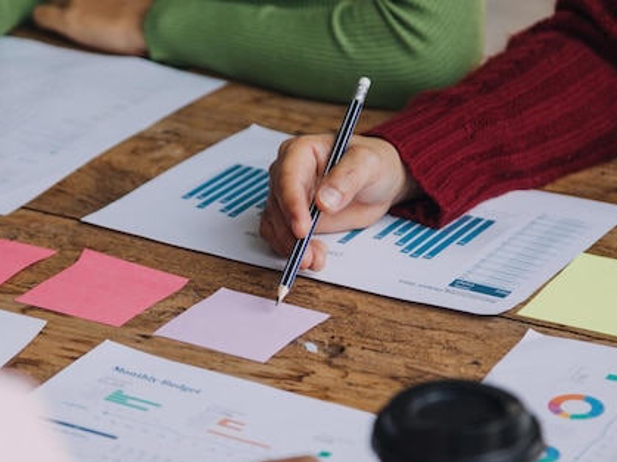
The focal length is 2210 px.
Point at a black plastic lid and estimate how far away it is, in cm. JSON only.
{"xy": [457, 433], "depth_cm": 99.7}
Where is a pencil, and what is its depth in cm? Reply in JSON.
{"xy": [329, 165], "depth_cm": 138.4}
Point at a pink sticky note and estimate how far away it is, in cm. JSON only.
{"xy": [242, 324], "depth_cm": 129.5}
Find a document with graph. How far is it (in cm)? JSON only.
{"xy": [379, 250], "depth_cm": 138.8}
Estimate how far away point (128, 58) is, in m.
1.697
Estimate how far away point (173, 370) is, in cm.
124.1
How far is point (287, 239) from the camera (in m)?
1.370
